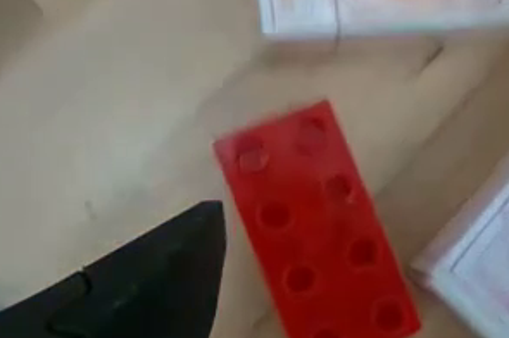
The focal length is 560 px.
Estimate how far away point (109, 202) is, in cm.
15.1
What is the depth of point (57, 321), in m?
0.061
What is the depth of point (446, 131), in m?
0.168
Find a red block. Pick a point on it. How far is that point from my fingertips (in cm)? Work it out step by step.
Where the fingertips would meet: pixel (388, 225), depth ~ 11.0 cm
Red block: pixel (318, 235), depth ~ 13.8 cm
Ahead = object depth - fingertip depth = 13.8 - 11.0 = 2.8 cm
Right of the fingertips ~ -1.5 cm
Down from the fingertips ~ 0.8 cm
Distance = sqrt(ahead**2 + right**2 + down**2) = sqrt(2.8**2 + (-1.5)**2 + 0.8**2) = 3.3 cm
